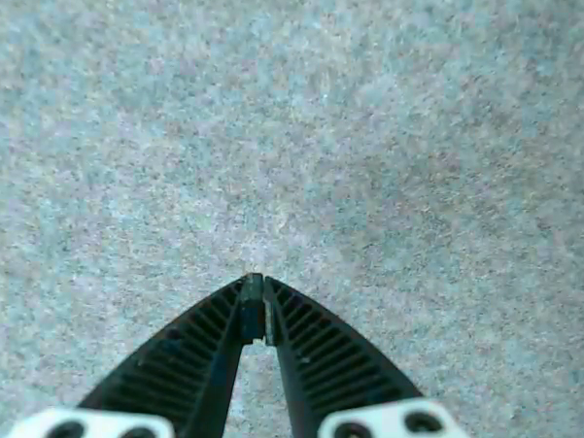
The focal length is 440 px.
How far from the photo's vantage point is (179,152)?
15.5 cm

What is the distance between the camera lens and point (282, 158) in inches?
6.10

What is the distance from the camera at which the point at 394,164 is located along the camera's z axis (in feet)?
0.510

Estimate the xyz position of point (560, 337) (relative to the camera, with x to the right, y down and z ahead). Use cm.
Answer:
(10.7, 4.7, 18.1)

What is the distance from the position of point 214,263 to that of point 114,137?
0.059 metres

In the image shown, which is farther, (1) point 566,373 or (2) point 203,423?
(1) point 566,373

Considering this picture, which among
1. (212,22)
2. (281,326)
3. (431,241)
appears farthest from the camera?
(431,241)

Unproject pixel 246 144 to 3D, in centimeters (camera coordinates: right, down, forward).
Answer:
(-1.6, -2.6, 15.4)

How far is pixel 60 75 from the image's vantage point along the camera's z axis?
0.481ft

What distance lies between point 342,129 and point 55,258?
0.120 m

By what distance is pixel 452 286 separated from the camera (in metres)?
0.173

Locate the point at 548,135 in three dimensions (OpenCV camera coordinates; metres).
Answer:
(0.087, -0.028, 0.152)

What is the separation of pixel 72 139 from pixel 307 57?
8.7 centimetres

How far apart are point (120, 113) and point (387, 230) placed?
104 mm

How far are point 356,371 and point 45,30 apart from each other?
0.465 ft

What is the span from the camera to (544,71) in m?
0.145

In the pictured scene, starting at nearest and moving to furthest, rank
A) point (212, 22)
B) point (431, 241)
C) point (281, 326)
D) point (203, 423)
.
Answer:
point (203, 423)
point (281, 326)
point (212, 22)
point (431, 241)

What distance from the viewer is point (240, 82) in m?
0.147

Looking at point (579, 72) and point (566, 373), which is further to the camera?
point (566, 373)

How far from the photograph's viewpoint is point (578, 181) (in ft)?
0.516

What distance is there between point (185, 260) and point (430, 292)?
0.314ft

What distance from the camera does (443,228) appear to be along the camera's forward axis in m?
0.164

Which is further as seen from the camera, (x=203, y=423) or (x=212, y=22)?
(x=212, y=22)
